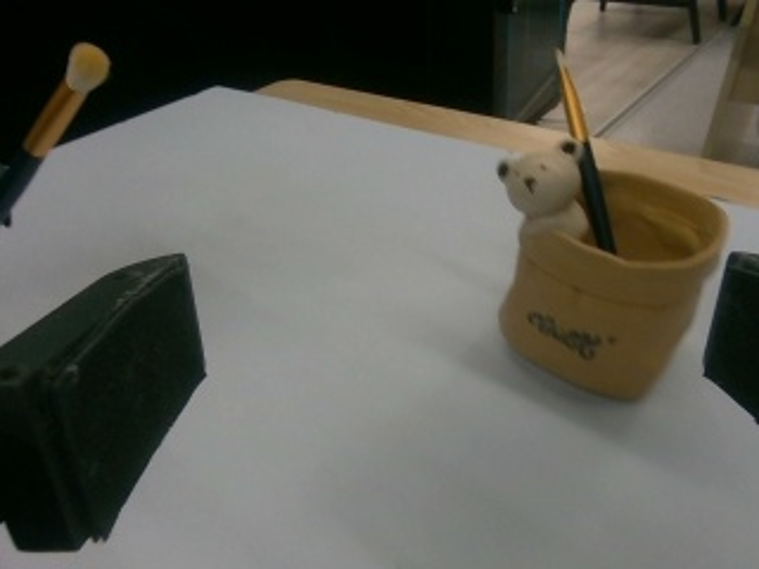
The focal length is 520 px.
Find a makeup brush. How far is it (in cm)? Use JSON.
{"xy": [86, 72], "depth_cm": 15.7}
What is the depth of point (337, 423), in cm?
23.1
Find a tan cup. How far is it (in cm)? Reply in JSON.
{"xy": [596, 311], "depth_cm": 20.1}
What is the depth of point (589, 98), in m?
2.29
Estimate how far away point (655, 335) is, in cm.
20.2
